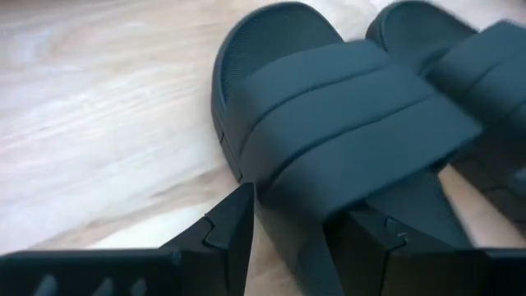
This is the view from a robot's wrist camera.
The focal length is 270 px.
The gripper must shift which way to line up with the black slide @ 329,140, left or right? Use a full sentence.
The side of the gripper that the black slide @ 329,140 is on is the right.
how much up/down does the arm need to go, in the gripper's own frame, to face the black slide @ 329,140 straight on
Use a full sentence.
In the eye-in-hand camera, the up/down gap between the gripper's aim and the black slide @ 329,140 is 2.6 cm up.
